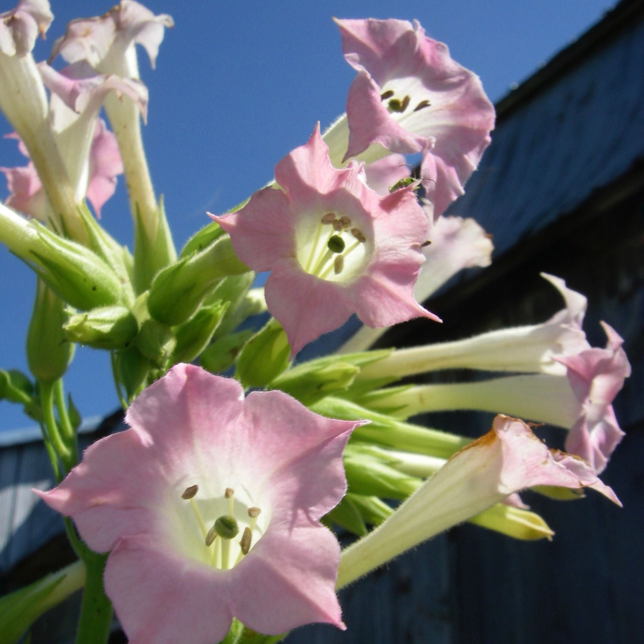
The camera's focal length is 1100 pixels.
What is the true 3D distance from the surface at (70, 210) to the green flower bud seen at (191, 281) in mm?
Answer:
35 millimetres
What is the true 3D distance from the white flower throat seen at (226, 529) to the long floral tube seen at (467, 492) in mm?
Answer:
34 millimetres
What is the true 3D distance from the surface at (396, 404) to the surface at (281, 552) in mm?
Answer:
80 millimetres
